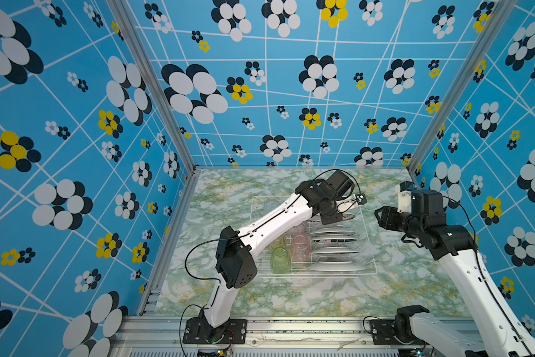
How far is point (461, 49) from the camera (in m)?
0.813
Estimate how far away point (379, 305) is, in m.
0.804
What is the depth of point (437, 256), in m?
0.499
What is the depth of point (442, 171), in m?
1.020
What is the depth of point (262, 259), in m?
0.894
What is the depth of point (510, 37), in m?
0.707
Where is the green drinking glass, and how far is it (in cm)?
(279, 265), 79.5 cm
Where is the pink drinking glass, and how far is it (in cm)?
(297, 249), 82.2 cm
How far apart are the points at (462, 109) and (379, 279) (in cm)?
74.1
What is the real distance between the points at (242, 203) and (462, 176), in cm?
93.3
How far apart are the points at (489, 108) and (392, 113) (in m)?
0.329
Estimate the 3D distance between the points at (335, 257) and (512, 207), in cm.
58.0
